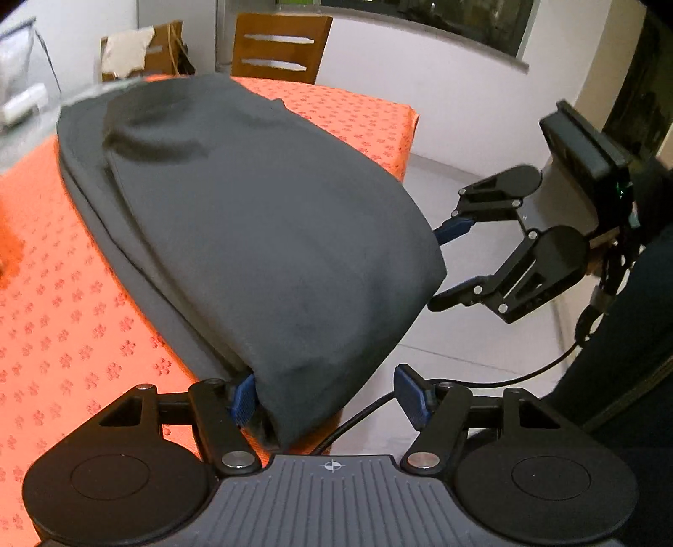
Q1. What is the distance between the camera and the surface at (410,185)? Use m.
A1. around 1.666 metres

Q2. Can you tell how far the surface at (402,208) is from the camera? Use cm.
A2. around 24.3 centimetres

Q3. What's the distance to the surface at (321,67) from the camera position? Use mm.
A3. around 1485 millimetres

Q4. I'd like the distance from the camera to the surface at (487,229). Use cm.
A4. around 158.6 centimetres

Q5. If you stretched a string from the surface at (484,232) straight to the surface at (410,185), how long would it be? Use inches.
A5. around 19.3 inches

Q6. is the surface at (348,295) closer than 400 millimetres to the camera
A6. yes

